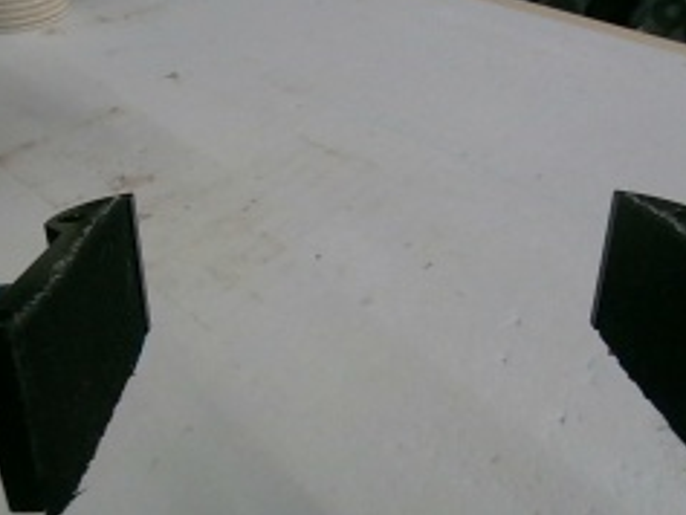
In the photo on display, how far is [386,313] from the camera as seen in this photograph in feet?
0.76

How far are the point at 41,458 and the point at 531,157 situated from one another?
28.3 cm

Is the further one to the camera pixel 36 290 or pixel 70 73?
pixel 70 73

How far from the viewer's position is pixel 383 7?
18.72 inches

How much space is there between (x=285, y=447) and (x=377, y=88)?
24.4cm

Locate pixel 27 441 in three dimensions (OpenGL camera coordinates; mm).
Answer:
(-37, -22, -72)

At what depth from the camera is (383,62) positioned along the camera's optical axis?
40.1 centimetres

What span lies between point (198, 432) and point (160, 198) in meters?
0.13

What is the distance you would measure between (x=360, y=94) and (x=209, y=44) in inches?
4.89

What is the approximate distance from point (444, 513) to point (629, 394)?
7.7cm

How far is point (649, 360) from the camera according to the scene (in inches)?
3.88

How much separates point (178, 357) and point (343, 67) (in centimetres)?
24.1

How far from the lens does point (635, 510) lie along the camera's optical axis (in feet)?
0.58

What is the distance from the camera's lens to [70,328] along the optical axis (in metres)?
0.08

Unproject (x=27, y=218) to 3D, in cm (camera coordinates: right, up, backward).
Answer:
(-14.1, 1.7, -27.5)

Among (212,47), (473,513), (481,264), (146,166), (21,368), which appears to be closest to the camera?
(21,368)

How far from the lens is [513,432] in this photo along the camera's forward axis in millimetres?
195

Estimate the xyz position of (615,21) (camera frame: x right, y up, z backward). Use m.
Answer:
(0.675, 0.587, -1.590)

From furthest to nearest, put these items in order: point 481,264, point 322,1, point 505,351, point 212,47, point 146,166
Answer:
point 322,1
point 212,47
point 146,166
point 481,264
point 505,351

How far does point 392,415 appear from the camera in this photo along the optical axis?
0.20 meters

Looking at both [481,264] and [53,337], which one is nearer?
[53,337]

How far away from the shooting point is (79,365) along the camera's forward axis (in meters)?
0.09

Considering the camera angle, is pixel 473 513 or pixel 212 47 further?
pixel 212 47
